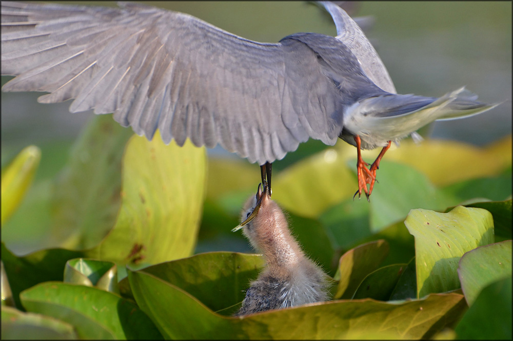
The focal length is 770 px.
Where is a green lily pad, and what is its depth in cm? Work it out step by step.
Pixel: (89, 186)
Edge pixels: (72, 248), (109, 116)
Size in pixels = √((109 − 72)² + (248 − 116)²) = 137 px
Actual size ≈ 12.0 cm
Distance from the camera = focal length × actual size ÷ size in pixels = 770 × 12.0 ÷ 137 = 67.4 cm
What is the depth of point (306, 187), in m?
0.783
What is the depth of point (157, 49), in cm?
47.3
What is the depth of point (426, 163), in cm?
85.9
